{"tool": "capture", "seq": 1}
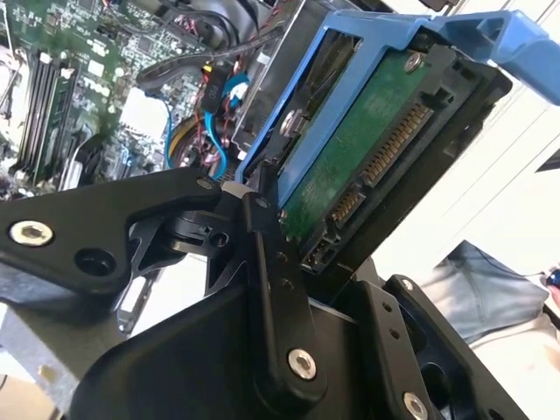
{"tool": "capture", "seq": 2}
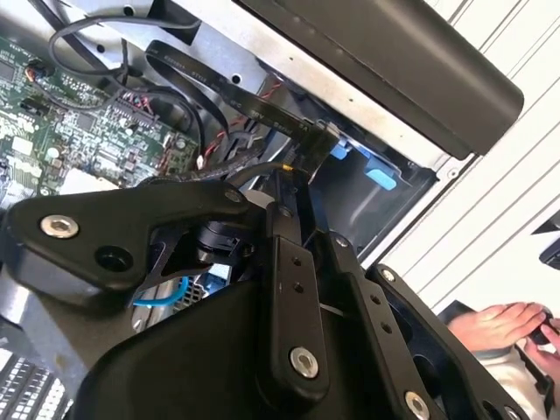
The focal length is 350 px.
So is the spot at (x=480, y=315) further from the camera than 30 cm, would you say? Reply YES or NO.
YES

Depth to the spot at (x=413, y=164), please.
16.2 cm

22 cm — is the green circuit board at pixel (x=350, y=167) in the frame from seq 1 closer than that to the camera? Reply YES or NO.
YES

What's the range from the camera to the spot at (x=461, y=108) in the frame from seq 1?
8.5 cm

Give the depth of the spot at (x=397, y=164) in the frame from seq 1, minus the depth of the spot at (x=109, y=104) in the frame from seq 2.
-17.1 cm

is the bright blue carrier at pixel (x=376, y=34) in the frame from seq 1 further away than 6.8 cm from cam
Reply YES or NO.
YES

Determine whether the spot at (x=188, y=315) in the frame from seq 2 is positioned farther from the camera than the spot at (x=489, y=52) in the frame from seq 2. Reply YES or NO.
NO

